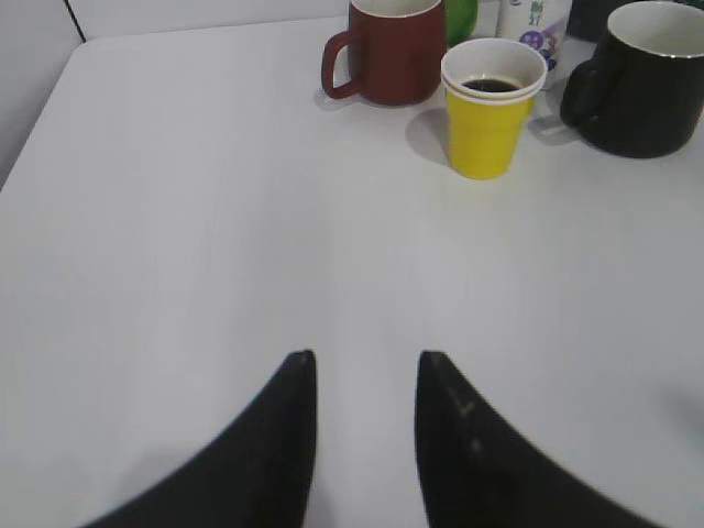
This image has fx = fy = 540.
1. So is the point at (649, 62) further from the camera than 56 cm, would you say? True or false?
False.
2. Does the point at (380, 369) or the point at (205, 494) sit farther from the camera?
The farther one is the point at (380, 369).
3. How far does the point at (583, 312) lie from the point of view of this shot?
Estimated at 32.8 cm.
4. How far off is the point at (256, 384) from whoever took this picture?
Close to 30.9 cm.
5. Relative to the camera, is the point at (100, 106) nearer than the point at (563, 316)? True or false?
False.
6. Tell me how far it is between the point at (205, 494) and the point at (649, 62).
About 40.7 cm.
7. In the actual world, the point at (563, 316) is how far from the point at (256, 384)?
About 18.6 cm apart.
